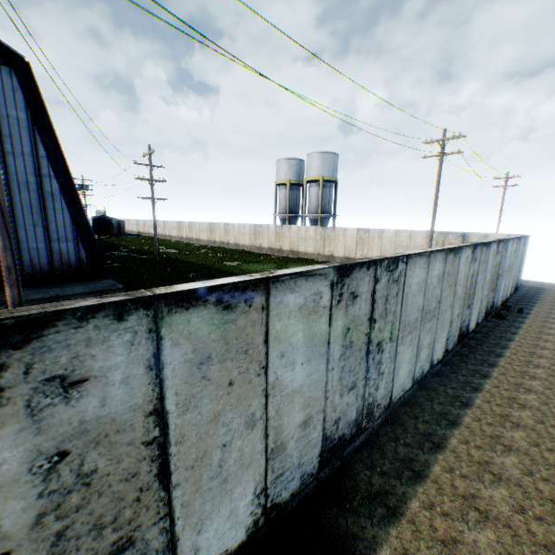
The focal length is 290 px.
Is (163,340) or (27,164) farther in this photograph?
(27,164)

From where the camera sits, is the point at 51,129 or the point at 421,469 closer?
the point at 421,469

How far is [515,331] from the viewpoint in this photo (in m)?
12.2

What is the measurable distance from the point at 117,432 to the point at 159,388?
424 mm

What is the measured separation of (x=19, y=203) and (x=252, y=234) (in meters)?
25.1

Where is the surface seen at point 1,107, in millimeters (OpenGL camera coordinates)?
(-13120, 8092, -13663)

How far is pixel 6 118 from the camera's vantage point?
13846 millimetres

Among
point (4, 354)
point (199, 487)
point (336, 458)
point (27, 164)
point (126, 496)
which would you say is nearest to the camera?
point (4, 354)

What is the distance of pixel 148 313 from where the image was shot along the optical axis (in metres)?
2.31

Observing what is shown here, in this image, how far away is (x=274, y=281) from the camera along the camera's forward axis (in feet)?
10.6

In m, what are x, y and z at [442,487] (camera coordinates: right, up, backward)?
(2.82, -3.59, -4.88)

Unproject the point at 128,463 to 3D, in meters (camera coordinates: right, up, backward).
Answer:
(-1.25, -1.56, -2.39)

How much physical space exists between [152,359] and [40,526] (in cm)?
132

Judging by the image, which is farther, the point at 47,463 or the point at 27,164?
the point at 27,164

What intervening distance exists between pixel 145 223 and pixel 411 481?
227ft

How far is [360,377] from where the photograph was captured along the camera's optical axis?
16.8 feet

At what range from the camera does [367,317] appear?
491cm

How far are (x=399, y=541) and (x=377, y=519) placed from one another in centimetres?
36

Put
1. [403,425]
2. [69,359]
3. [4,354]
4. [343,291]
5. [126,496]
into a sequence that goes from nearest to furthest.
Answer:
[4,354] → [69,359] → [126,496] → [343,291] → [403,425]

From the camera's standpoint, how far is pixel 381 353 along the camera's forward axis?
18.2ft

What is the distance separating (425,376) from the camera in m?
7.77

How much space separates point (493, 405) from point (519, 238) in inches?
490

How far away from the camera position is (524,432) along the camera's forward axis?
622 cm
